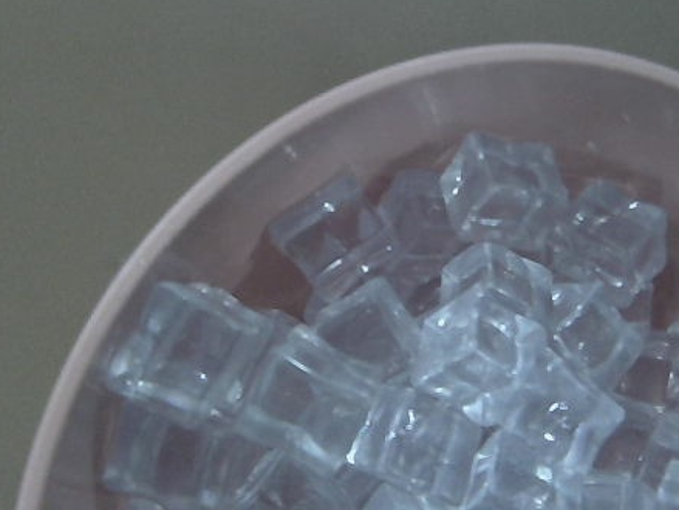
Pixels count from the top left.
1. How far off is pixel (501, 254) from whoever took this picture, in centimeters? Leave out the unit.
17.3
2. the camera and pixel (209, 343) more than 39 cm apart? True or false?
False.
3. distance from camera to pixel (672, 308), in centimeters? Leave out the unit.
20.4
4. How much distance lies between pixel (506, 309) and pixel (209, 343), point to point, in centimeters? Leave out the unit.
6.8
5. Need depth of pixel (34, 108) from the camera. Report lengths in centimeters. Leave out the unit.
21.0
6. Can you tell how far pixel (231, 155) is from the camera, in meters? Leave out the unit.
0.218
